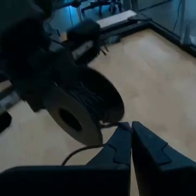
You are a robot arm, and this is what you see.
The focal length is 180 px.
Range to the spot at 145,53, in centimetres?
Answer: 46.5
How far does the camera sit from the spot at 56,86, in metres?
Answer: 0.186
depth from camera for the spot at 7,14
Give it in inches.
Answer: 6.1
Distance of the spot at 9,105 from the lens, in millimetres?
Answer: 196
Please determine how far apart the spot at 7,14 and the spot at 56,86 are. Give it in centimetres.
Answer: 7.4
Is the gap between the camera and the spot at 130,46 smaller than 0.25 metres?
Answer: No
